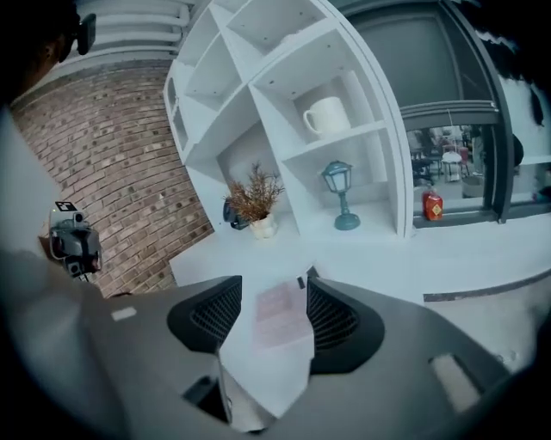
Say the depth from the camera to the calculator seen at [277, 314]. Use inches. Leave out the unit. 7.0
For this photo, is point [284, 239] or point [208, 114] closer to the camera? point [284, 239]
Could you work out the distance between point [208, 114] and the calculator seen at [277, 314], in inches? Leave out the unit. 35.8
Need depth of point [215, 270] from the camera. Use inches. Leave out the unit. 15.8
